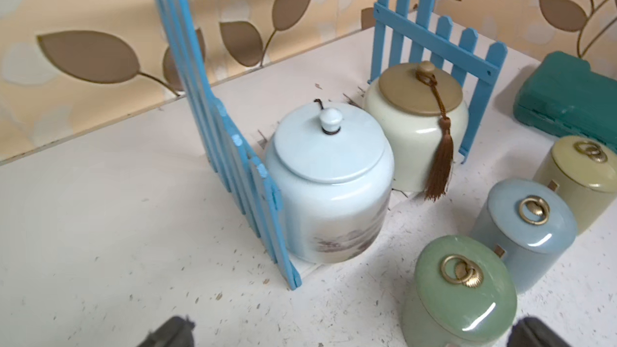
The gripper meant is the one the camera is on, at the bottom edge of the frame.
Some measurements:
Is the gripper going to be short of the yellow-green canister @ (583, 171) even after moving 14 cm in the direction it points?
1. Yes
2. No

1

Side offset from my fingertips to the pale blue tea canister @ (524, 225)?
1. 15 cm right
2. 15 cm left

1

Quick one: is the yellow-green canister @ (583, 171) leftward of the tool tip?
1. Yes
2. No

2

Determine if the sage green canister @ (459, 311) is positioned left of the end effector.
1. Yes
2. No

2

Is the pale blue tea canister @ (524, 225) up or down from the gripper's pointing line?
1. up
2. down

2

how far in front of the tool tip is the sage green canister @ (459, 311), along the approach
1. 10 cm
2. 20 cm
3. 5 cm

1

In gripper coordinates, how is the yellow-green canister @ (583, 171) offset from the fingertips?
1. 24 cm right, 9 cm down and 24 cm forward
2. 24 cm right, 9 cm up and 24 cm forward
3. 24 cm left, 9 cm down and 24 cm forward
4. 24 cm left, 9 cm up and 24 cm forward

1

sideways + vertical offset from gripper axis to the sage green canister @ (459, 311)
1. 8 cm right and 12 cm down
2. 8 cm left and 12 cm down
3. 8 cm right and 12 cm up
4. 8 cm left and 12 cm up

1

